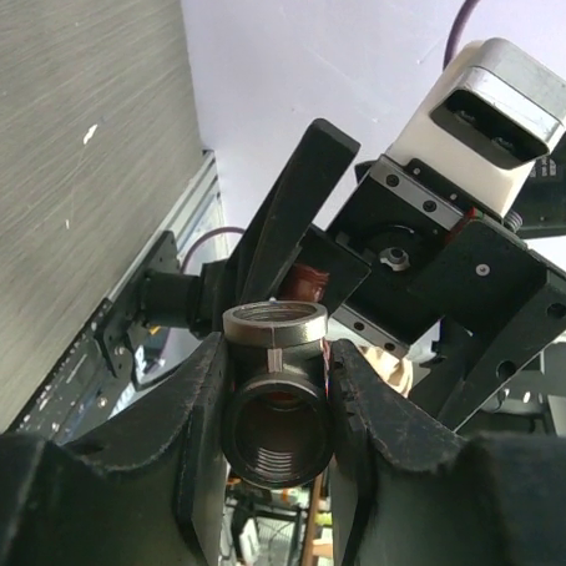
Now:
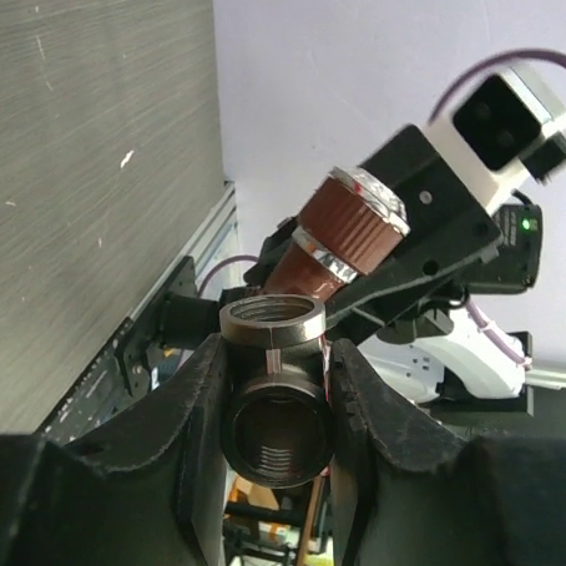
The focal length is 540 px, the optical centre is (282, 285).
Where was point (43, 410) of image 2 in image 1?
[19, 400]
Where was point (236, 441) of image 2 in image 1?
on the gripper
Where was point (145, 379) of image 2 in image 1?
[129, 360]
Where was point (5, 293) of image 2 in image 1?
out of view
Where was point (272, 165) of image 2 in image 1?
[251, 130]
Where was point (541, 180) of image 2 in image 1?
moved
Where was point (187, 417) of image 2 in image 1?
on the gripper
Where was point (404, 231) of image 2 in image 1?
moved
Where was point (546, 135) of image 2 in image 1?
moved
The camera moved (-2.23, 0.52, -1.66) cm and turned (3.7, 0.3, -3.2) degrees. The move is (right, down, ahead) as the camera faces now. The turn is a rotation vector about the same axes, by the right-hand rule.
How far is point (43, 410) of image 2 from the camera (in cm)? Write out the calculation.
Match in image 1: (19, 400)
Lens distortion: small
Corrected for the turn = (19, 400) rotated by (-3.7, -0.3, 3.2) degrees = (4, 422)
Parallax in x = 4 - 43 = -39 px
Pixels from centre = 4 - 282 = -278 px
Depth = (focal length * move right - pixels from centre * move ahead) / parallax = (540 * (-2.23) - (-278) * (-1.66)) / (-39) = (-1204.2 - 461.48) / (-39) = -1665.68 / (-39) = 42.7 cm
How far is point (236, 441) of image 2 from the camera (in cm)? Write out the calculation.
Match in image 1: it moves with the camera, so can't triangulate
Estimated depth ~ 11.7 cm
